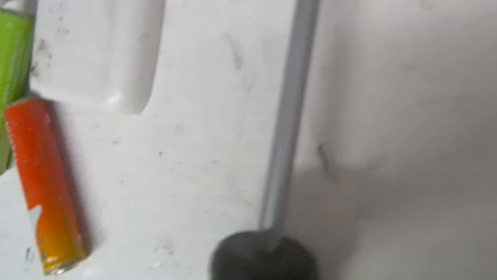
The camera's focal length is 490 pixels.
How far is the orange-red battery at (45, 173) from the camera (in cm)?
11.9
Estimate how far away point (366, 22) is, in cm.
10.3
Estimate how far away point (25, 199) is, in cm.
12.8
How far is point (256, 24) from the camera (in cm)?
11.2
